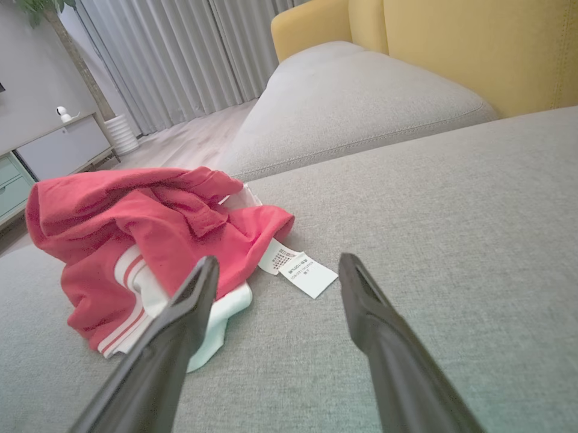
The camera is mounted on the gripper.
<question>Looking at this photo, is the surface at 466,58 farther from the camera than the surface at 44,54? Yes or no?</question>
<answer>No.</answer>
<question>Camera distance of the surface at 289,32?</question>
<answer>2.51 m.</answer>
<question>How much depth separates the surface at 77,316 from the surface at 17,141?</question>
<answer>2.07 m.</answer>
<question>Please tell me the depth of the surface at 526,61 as seen from the camera.</question>
<answer>0.48 m.</answer>
<question>Need depth of the surface at 4,83 from the camera.</question>
<answer>2.27 m.</answer>
<question>Tell me the distance between the surface at 44,54 and the surface at 289,32.</question>
<answer>2.30 m.</answer>
<question>What distance separates the surface at 17,141 from the surface at 526,61?</question>
<answer>3.14 m.</answer>
<question>Can you estimate how far the surface at 4,83 is from the surface at 77,316?</question>
<answer>3.18 m.</answer>
